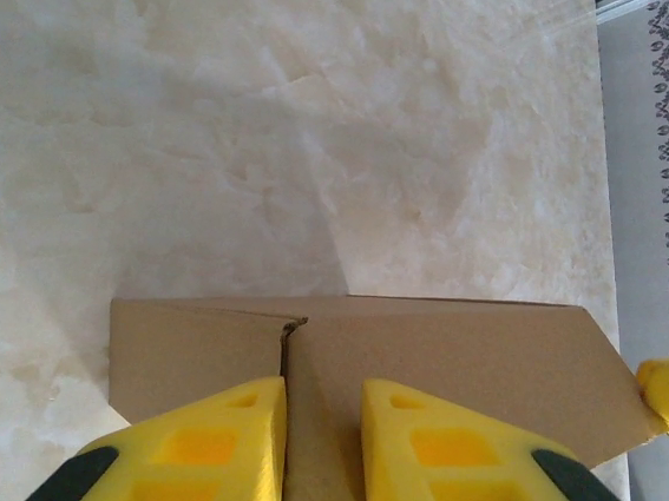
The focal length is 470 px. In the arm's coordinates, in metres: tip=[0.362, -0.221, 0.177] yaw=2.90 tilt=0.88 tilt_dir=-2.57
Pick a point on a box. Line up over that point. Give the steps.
Box: pixel (535, 367)
Going straight down, the gripper lands at: (317, 400)
Error right in the image ~ 0.082 m
Error up in the image ~ 0.000 m
Image right, in the arm's axes = (cos(yaw), sin(yaw)) = (cos(2.90), sin(2.90)) = (-0.971, 0.239)
Image up, in the arm's axes = (-sin(yaw), cos(yaw)) = (-0.239, -0.971)
Move = error right * image right + error up * image up = 0.082 * (-0.971, 0.239) + 0.000 * (-0.239, -0.971) = (-0.080, 0.020) m
New position = tip + move = (0.362, -0.221) + (-0.080, 0.020) = (0.282, -0.201) m
Distance to move = sqrt((-0.080)**2 + 0.020**2) = 0.082 m
Already lined up (within 0.02 m)? 0.082 >= 0.02, so no
